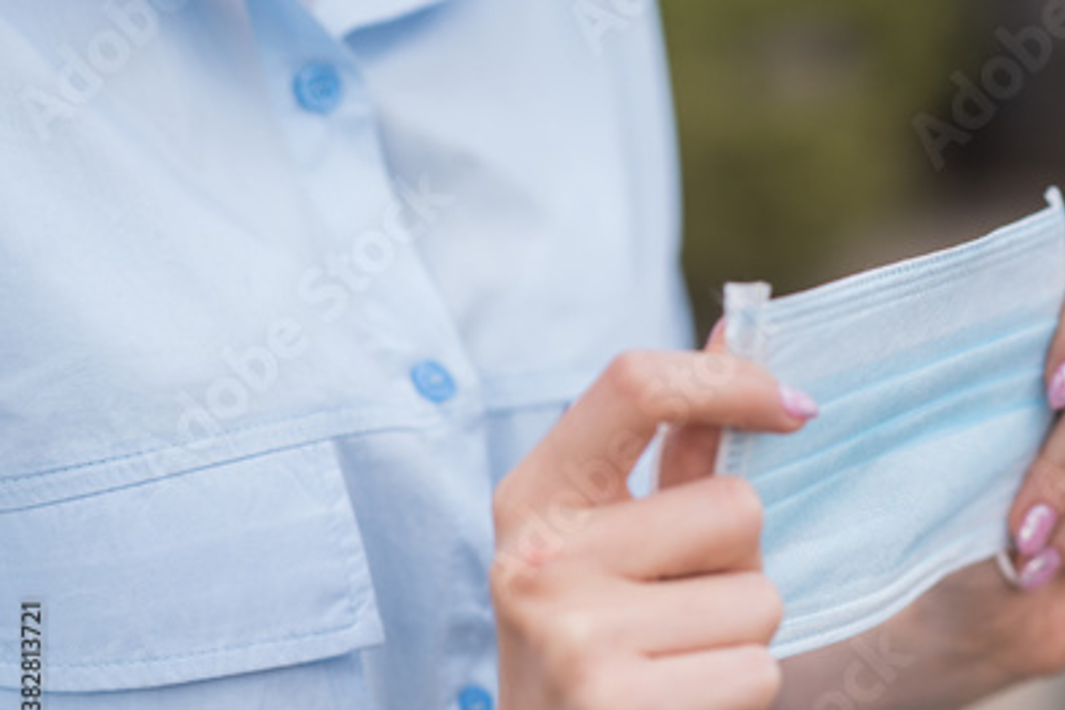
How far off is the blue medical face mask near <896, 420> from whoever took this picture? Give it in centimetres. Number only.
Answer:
56.1
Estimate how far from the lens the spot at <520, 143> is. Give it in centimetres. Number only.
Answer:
64.3
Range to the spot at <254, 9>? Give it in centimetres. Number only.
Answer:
57.0
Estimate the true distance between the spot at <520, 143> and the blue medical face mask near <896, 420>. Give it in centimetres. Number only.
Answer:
15.8
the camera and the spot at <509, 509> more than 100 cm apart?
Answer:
nope
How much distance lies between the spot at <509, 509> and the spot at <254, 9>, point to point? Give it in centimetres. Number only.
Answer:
17.6
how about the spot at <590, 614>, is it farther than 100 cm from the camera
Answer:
nope
